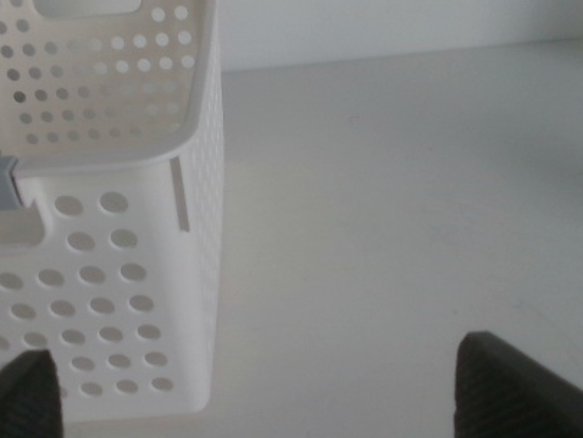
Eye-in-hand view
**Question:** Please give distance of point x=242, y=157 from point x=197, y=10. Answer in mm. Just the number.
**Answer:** 110

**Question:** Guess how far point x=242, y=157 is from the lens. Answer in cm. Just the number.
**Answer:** 48.3

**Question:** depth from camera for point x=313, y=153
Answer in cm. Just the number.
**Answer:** 48.4

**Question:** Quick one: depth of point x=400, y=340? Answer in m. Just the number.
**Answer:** 0.326

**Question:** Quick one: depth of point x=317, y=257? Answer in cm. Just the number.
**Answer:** 38.3

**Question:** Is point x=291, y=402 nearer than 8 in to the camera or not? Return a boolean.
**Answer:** False

